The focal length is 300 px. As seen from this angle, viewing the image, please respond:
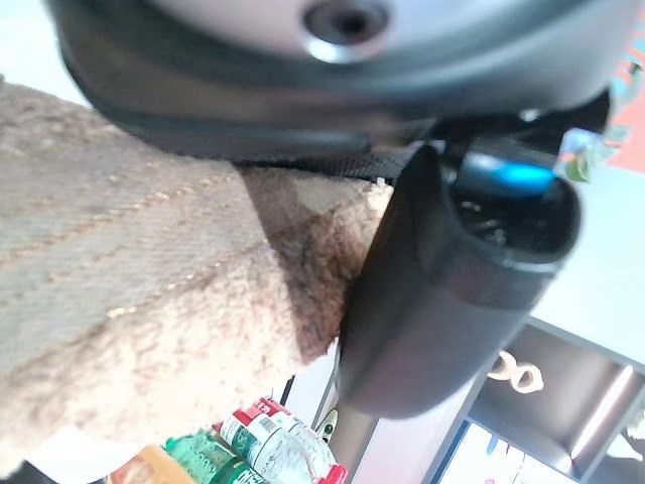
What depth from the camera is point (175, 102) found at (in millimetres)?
55

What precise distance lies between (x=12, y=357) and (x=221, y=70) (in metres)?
0.073

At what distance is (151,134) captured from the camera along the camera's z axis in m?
0.065

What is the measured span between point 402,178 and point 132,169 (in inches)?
2.81

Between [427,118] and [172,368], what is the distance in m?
0.084

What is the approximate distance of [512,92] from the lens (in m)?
0.048

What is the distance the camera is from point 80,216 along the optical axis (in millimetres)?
73

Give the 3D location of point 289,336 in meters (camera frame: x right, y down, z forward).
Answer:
(-0.015, 0.025, 0.092)

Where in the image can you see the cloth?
[152,292]

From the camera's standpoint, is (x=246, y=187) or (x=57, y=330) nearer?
(x=57, y=330)

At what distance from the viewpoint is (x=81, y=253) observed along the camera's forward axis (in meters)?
0.072

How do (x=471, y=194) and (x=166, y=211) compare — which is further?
(x=166, y=211)

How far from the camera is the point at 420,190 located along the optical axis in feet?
0.208

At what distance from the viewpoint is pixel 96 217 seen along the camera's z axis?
75 millimetres

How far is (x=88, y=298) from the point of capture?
2.79 inches

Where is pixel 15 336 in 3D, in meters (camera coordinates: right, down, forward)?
(-0.069, 0.017, 0.063)

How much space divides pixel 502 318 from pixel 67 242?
100 millimetres
